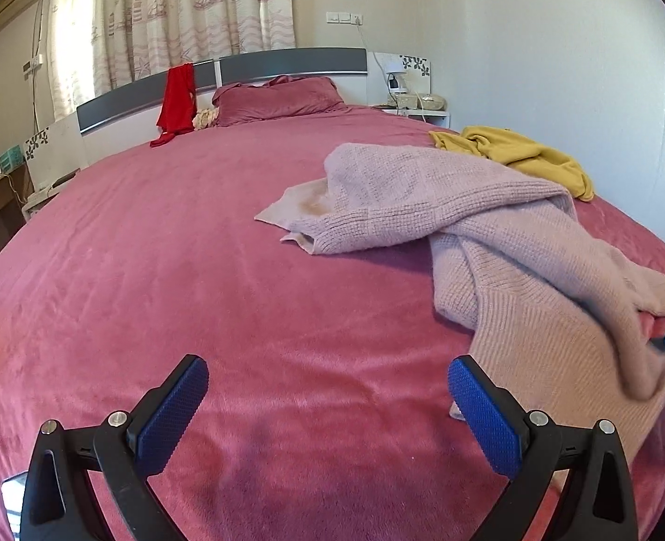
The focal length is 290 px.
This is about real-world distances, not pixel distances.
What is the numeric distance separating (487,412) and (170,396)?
0.315 feet

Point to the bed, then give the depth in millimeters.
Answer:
[235, 284], 268 millimeters

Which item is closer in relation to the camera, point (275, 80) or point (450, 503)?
point (450, 503)

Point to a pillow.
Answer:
(277, 99)

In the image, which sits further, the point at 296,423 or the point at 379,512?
the point at 296,423

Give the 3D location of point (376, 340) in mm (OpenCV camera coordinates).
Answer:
(33, 54, 214)

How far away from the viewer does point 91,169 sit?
96.2 centimetres

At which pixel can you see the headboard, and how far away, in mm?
[295,64], 1415 mm

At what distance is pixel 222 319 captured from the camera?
23.1 cm

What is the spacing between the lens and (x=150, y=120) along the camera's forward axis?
1266 millimetres

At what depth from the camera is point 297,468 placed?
13.7 cm

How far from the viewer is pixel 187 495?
0.12m

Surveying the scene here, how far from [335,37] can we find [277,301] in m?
1.97

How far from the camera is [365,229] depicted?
265 mm

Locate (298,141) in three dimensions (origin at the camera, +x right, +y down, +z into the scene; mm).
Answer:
(-95, -365, 756)

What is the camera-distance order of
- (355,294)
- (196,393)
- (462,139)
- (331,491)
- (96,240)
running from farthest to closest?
(462,139) > (96,240) > (355,294) > (331,491) > (196,393)

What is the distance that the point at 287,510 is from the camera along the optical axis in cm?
11.5

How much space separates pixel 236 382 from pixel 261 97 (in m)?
1.59

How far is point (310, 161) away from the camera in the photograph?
0.57m

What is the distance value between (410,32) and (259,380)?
2352mm
